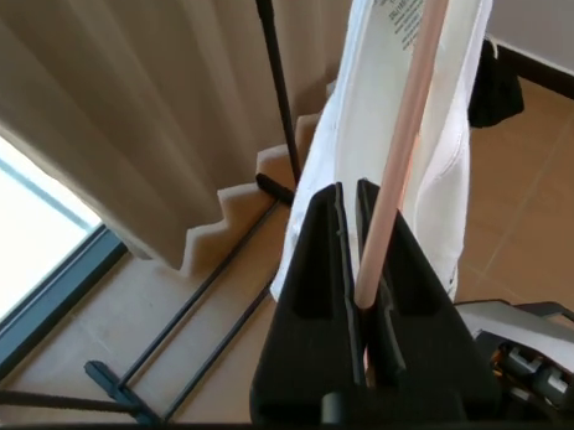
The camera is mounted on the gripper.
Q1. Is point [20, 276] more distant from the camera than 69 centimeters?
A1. Yes

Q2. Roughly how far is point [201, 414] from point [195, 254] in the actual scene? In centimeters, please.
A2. I'd say 48.2 centimeters.

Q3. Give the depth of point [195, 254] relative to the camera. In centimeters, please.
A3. The camera is 136.4 centimeters from point [195, 254].

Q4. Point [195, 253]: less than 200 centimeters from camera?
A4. Yes

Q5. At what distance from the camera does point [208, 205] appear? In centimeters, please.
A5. Close to 129.8 centimeters.

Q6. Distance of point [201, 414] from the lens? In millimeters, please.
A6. Roughly 1127 millimeters.

